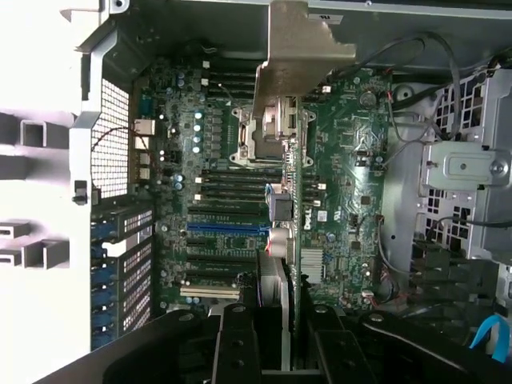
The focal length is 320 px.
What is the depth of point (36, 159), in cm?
40.3
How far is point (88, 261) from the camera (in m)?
0.248
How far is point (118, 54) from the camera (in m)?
0.271
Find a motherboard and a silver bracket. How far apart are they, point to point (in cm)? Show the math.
Motherboard: at (216, 168), depth ≈ 39.0 cm
Silver bracket: at (458, 166), depth ≈ 31.2 cm
Offset across the image ≈ 25.0 cm
Depth offset = 39.0 - 31.2 = 7.8 cm
Total distance = sqrt(offset across the image^2 + depth offset^2) = sqrt(25.0^2 + 7.8^2) = 26.2 cm
